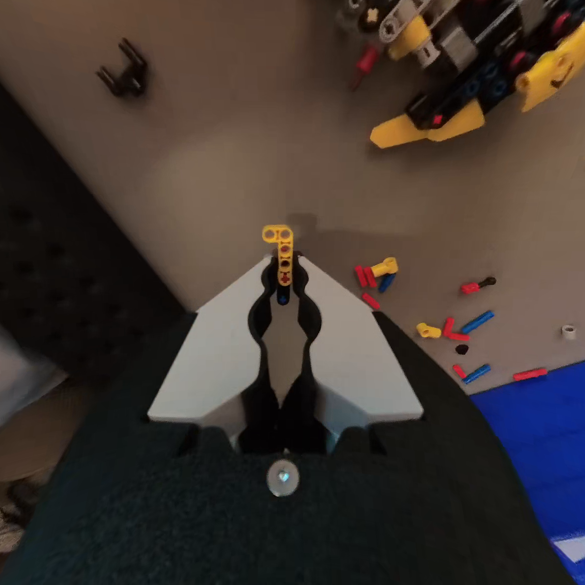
<question>At what distance from the camera does the spot at <8, 111> appear in metres? Answer in a sentence.</question>
<answer>Seen from the camera, the spot at <8, 111> lies at a depth of 0.124 m.</answer>
<question>does the spot at <401, 515> sit closer to the lens than the spot at <18, 94> does
(Y/N)</question>
<answer>Y</answer>
<question>Which is at a greater distance from the camera, the spot at <571, 202> or the spot at <493, 541>? Answer in a sentence.</question>
<answer>Comparing the spot at <571, 202> with the spot at <493, 541>, the object at greater depth is the spot at <571, 202>.</answer>
